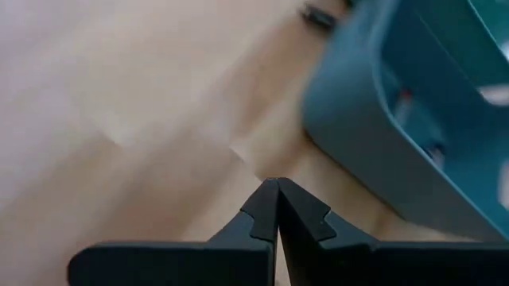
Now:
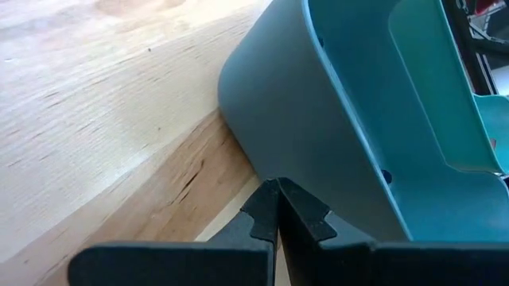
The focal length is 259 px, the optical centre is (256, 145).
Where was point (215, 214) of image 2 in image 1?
[276, 110]
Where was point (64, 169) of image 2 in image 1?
[186, 75]
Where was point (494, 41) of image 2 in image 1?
out of view
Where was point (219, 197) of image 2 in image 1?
[278, 99]
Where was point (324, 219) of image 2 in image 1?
on the gripper
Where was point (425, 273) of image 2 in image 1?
on the gripper
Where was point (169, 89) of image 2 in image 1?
[237, 25]
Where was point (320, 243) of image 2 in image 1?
on the gripper
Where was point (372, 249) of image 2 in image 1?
on the gripper
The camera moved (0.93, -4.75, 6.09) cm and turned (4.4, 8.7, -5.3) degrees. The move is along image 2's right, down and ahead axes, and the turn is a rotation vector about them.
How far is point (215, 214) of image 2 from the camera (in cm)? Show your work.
Same point in image 1: (276, 110)
Lens distortion: small
With the camera's turn undone = (276, 110) rotated by (-4.4, -8.7, 5.3) degrees = (239, 130)
Disparity in y = 130 − 214 = -84 px
Pixels from centre = 130 − 145 = -15 px
Depth = (focal length × move down − pixels from centre × move ahead) ÷ disparity = (259 × (-4.75) − (-15) × 6.09) ÷ (-84) = (-1230.25 − (-91.35)) ÷ (-84) = -1138.9 ÷ (-84) = 13.6 cm
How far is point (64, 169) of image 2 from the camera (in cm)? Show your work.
Same point in image 1: (186, 75)
Lens distortion: small
With the camera's turn undone = (186, 75) rotated by (-4.4, -8.7, 5.3) degrees = (150, 85)
Disparity in x = 150 − 64 = 86 px
Pixels from centre = 150 − 256 = -106 px
Depth = (focal length × move right − pixels from centre × move ahead) ÷ disparity = (259 × 0.93 − (-106) × 6.09) ÷ 86 = (240.87 − (-645.54)) ÷ 86 = 886.41 ÷ 86 = 10.3 cm
